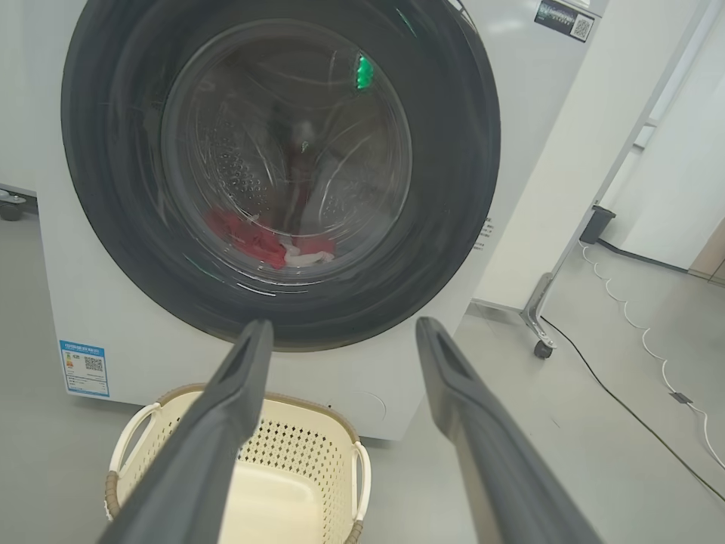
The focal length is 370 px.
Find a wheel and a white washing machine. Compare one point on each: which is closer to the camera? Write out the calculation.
Wheel: pixel (9, 212), depth ≈ 97.9 cm
White washing machine: pixel (285, 161), depth ≈ 45.5 cm
Compare the depths: 45.5 < 97.9
Closer: white washing machine
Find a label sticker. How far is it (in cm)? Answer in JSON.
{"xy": [83, 357], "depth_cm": 53.1}
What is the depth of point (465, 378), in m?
0.08
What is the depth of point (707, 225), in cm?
258.1
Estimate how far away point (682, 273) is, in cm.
293.0
